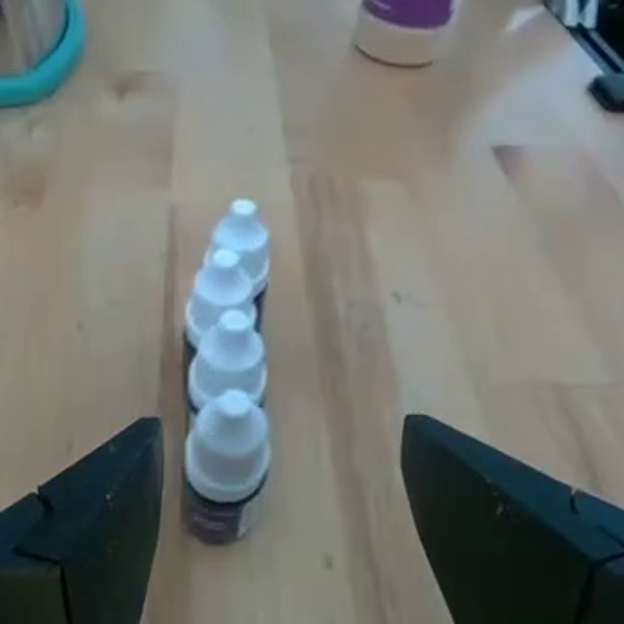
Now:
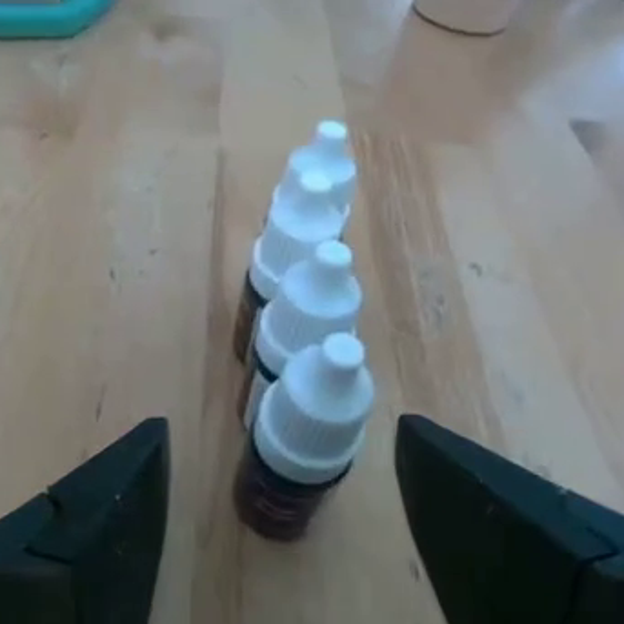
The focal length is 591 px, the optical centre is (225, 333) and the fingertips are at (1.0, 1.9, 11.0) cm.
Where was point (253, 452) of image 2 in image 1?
[185, 476]
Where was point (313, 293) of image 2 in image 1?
[221, 352]
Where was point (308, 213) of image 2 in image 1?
[222, 283]
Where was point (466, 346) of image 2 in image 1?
[384, 367]
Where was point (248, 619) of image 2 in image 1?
[192, 611]
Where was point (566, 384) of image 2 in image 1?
[469, 396]
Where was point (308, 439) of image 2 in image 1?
[220, 468]
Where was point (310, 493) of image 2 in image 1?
[230, 509]
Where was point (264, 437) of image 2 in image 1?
[189, 466]
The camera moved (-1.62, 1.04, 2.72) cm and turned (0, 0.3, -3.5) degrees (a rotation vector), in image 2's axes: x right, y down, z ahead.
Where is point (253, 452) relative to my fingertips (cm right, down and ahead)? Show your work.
In image 1: (185, 476)
Lens distortion: small
Without the rotation = (185, 476) rotated by (0, -0.3, 3.5) degrees = (173, 473)
Disparity in x = 173 - 253 = -80 px
Pixels from centre = 173 - 225 = -52 px
Depth = (focal length * move right - pixels from centre * move ahead) / disparity = (591 * (-1.62) - (-52) * 2.72) / (-80) = (-957.42 - (-141.44)) / (-80) = -815.98 / (-80) = 10.2 cm
Right of the camera = (x - centre x) * depth / focal length = (253 - 225) * 10.2 / 591 = 0.5 cm
Down from the camera = (y - centre y) * depth / focal length = (452 - 333) * 10.2 / 591 = 2.1 cm
From the fingertips = (right, down, depth) - fingertips = (0.5, 2.1, 10.2) - (1.0, 1.9, 11.0) = (-0.5, 0.2, -0.8) cm
Between the fingers? yes
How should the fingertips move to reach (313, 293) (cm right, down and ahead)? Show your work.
In image 1: (221, 352)
Lens distortion: small
Without the rotation = (221, 352) rotated by (0, -0.3, 3.5) degrees = (217, 352)
Disparity in x = 217 - 313 = -96 px
Pixels from centre = 217 - 225 = -8 px
Depth = (focal length * move right - pixels from centre * move ahead) / disparity = (591 * (-1.62) - (-8) * 2.72) / (-96) = (-957.42 - (-21.76)) / (-96) = -935.66 / (-96) = 9.7 cm
Right of the camera = (x - centre x) * depth / focal length = (313 - 225) * 9.7 / 591 = 1.4 cm
Down from the camera = (y - centre y) * depth / focal length = (293 - 333) * 9.7 / 591 = -0.7 cm
From the fingertips = (right, down, depth) - fingertips = (1.4, -0.7, 9.7) - (1.0, 1.9, 11.0) = (0.4, -2.6, -1.3) cm
Between the fingers? no
